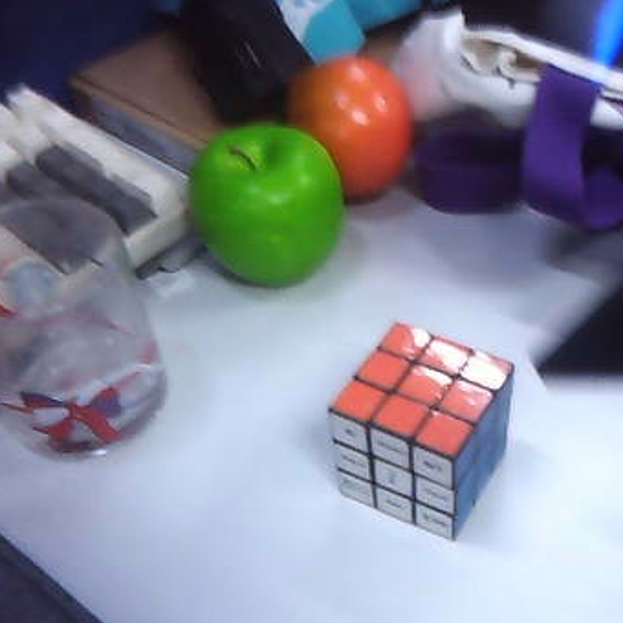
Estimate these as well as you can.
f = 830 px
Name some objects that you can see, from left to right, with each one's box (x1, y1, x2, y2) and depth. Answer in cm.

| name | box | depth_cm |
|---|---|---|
| cardboard box | [71, 26, 403, 172] | 55.2 |
| green apple | [189, 125, 344, 286] | 41.9 |
| rubik's cube | [330, 322, 513, 539] | 32.4 |

